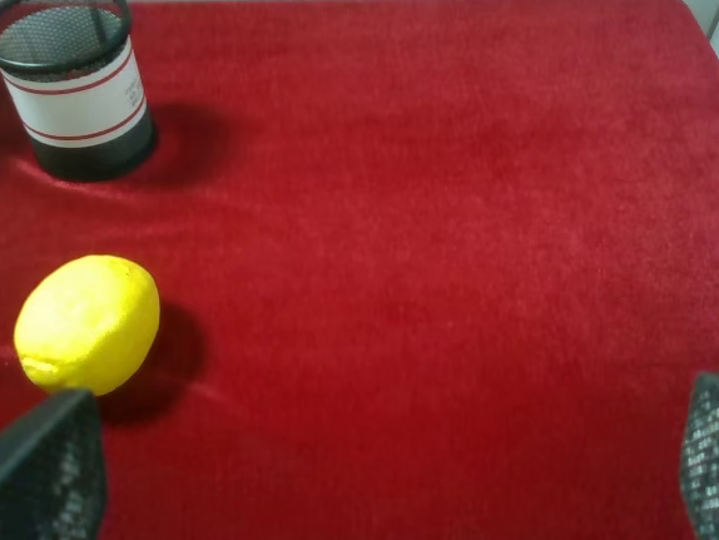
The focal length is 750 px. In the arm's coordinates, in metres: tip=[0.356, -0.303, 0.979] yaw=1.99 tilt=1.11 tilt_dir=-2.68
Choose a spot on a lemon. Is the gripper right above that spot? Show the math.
Lemon: pixel (89, 321)
Spot straight below the gripper: below the picture
Gap right in the picture: about -0.156 m
Gap up in the picture: about 0.161 m
Picture right, in the arm's axes = (cos(yaw), sin(yaw)) = (cos(1.99), sin(1.99)) = (-0.407, 0.913)
Picture up, in the arm's axes = (-sin(yaw), cos(yaw)) = (-0.913, -0.407)
Move = gap right * picture right + gap up * picture up = -0.156 * (-0.407, 0.913) + 0.161 * (-0.913, -0.407) = (-0.084, -0.208) m
Goal = tip + move = (0.356, -0.303) + (-0.084, -0.208) = (0.272, -0.511) m
Length of the move = sqrt((-0.084)^2 + (-0.208)^2) = 0.224 m
Lined up (within 0.02 m)? 0.224 >= 0.02, so no
